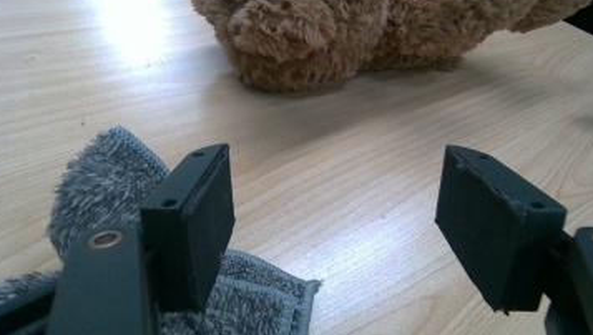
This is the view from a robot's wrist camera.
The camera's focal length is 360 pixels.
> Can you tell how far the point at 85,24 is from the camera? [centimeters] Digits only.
33.2
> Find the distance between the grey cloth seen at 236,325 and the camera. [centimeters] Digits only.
15.5
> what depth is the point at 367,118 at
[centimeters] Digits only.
28.5
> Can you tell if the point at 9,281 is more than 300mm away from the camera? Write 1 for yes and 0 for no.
0
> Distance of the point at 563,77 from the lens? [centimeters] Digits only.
38.2
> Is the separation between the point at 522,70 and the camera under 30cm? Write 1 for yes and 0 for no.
0
